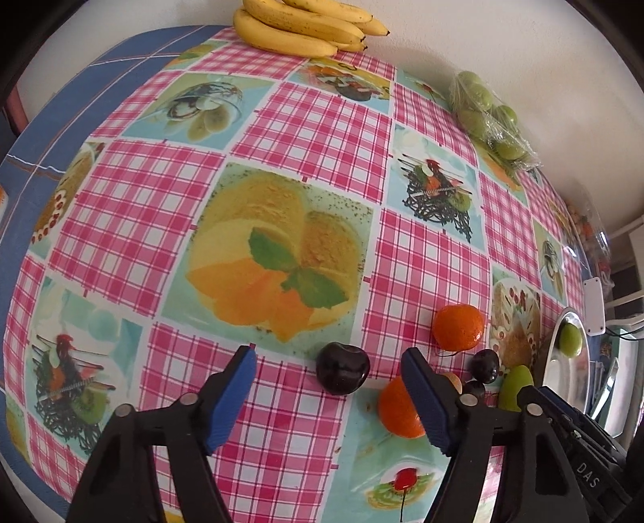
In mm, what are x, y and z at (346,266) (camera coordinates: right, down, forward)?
(13, -11, 157)

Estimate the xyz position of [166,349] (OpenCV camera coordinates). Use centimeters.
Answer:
(-8.9, 3.7, 11.4)

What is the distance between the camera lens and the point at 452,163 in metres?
0.222

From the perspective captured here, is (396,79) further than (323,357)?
Yes

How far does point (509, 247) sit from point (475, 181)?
0.277 feet

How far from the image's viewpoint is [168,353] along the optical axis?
11.4 cm

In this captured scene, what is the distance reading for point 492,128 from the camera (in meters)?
0.229

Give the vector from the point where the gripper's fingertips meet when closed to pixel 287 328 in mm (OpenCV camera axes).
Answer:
(-22, -9, 7)

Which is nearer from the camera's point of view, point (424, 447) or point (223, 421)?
point (223, 421)

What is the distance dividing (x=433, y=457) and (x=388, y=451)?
43 millimetres

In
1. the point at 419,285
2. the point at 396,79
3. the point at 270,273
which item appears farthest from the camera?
the point at 396,79

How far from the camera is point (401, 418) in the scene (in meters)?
0.113

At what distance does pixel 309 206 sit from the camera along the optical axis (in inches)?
6.32

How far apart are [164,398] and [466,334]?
18.3 centimetres

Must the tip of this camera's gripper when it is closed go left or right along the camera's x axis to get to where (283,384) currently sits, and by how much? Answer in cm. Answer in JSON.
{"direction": "left", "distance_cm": 2.4}

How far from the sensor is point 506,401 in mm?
148

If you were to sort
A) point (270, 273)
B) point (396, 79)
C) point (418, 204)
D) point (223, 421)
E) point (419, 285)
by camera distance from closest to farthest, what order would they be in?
point (223, 421)
point (270, 273)
point (419, 285)
point (418, 204)
point (396, 79)

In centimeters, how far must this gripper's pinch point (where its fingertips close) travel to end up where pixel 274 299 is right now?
4.0

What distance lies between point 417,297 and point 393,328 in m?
0.030

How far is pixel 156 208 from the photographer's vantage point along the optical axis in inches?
5.16

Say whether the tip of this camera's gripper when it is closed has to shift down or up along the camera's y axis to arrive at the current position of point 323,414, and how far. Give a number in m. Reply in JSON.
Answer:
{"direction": "down", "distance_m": 0.041}

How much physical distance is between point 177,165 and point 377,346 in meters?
0.188

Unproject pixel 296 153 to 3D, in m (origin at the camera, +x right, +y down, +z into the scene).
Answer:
(-0.023, -0.100, 0.170)

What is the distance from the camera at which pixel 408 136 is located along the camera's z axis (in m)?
0.212

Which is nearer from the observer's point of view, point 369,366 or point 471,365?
point 369,366

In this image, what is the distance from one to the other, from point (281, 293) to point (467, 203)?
20.4cm

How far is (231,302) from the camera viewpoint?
0.435 ft
